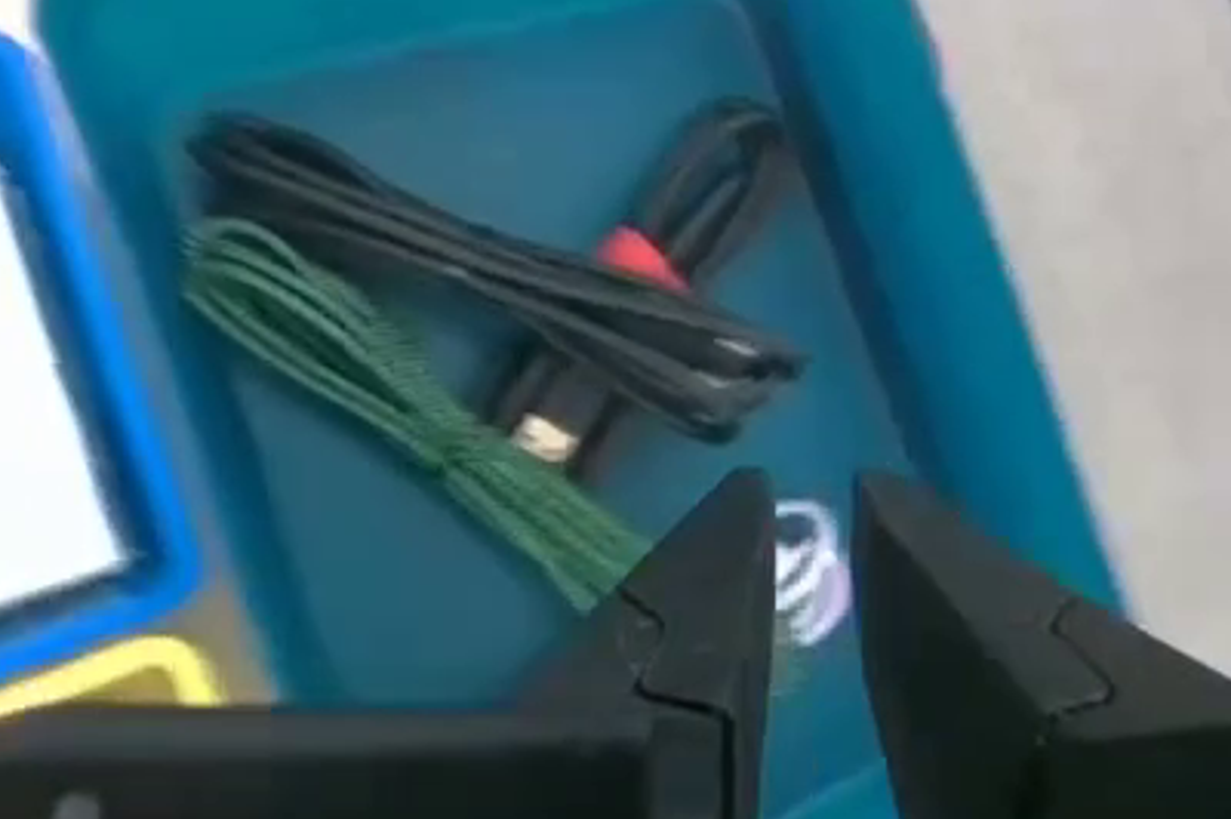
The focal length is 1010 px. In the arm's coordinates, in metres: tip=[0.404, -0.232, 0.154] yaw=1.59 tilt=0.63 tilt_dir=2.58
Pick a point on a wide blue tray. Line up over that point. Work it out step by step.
Wide blue tray: pixel (946, 263)
Where the gripper would land: (538, 495)
Offset right in the picture ≈ 0.104 m
Offset up in the picture ≈ 0.063 m
Picture right, in the arm's axes = (cos(yaw), sin(yaw)) = (cos(1.59), sin(1.59)) = (-0.019, 1.000)
Picture up, in the arm's axes = (-sin(yaw), cos(yaw)) = (-1.000, -0.019)
Move = offset right × picture right + offset up × picture up = 0.104 × (-0.019, 1.000) + 0.063 × (-1.000, -0.019) = (-0.065, 0.103) m
New position = tip + move = (0.404, -0.232) + (-0.065, 0.103) = (0.339, -0.129) m
Length of the move = √((-0.065)² + 0.103²) = 0.122 m
Lined up before moving (within 0.02 m)? 0.122 ≥ 0.02, so no
